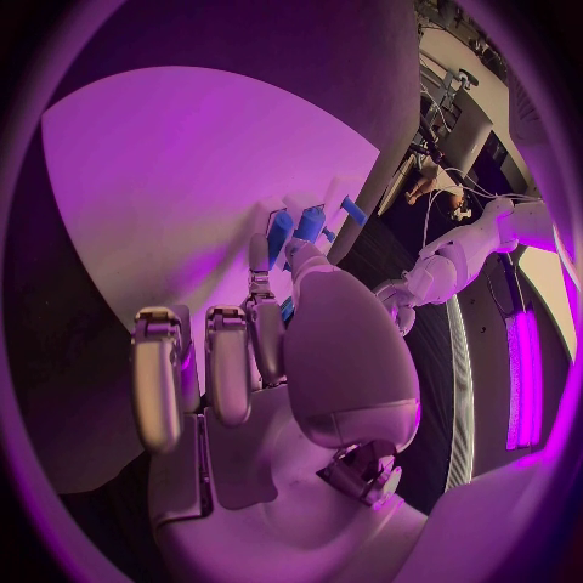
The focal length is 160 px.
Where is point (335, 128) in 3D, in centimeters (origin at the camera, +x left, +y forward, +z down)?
(-4.7, 12.3, -12.5)

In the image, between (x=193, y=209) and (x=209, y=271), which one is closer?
(x=193, y=209)

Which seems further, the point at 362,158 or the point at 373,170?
the point at 373,170

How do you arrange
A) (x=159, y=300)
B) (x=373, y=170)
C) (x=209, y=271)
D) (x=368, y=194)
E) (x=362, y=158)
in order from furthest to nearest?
(x=368, y=194), (x=373, y=170), (x=362, y=158), (x=209, y=271), (x=159, y=300)

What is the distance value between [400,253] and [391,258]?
33.9 cm

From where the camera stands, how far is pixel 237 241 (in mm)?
125

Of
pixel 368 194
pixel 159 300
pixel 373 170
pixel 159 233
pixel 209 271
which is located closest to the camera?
pixel 159 233

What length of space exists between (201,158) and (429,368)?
197.7 centimetres

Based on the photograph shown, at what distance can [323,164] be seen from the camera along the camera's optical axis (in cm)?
14.7

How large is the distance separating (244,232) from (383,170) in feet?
1.43

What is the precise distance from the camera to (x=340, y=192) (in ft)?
0.69

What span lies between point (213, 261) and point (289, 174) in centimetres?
8.3

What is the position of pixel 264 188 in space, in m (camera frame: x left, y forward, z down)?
(0.017, 0.112, -0.061)

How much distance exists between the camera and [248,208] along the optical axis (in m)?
0.11

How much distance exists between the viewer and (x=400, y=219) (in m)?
2.07

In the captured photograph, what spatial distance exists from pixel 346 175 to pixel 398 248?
2.52 metres

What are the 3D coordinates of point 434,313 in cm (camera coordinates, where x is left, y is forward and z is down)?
(-204.0, 171.6, 25.7)

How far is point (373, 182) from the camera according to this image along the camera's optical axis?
0.35 m

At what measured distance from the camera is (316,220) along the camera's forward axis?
14.2 centimetres

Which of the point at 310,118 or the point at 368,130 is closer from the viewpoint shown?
the point at 310,118

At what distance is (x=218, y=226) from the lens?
10.1cm

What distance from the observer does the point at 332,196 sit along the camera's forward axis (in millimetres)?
197

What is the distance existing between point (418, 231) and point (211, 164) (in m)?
2.84
